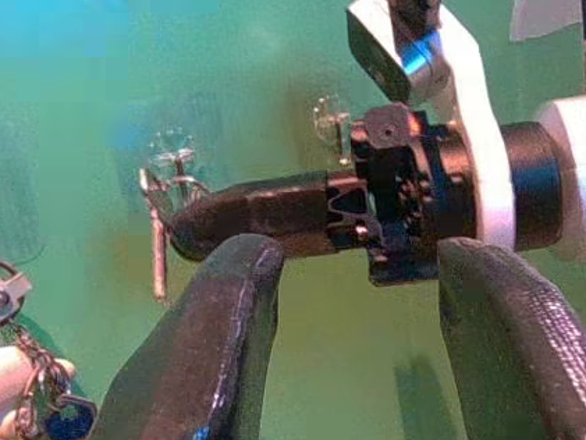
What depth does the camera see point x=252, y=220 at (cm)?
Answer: 21.9
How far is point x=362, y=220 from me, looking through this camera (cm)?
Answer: 20.4
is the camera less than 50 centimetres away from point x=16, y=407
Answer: Yes
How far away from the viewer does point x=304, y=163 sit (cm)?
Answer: 30.1
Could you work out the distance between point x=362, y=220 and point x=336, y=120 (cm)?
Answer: 11.8
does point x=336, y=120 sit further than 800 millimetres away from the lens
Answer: No
